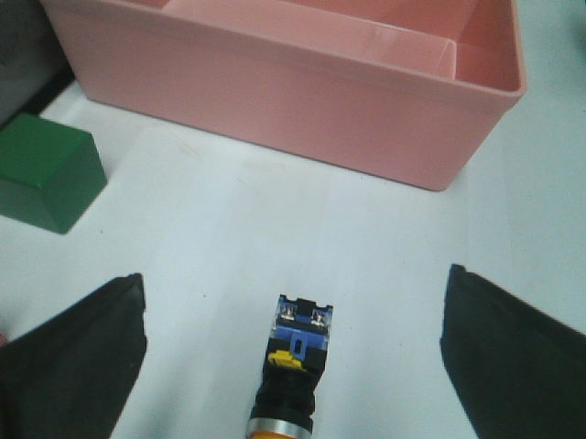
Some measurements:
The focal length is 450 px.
How far is point (81, 116) away from point (59, 413)? (Unit: centimetres) Leave out the unit.
32.3
Which one is more distant from the lens: point (81, 116) or point (465, 338)?
point (81, 116)
Please tell me the depth of point (59, 413) as seen from the camera. (Unit: centimetres) Leave out the unit.
6.8
Identify whichever of point (457, 218) and point (180, 349) lies farther from the camera.
point (457, 218)
Depth reading at point (496, 247)? (Unit: centimetres) Leave out the unit.
30.9
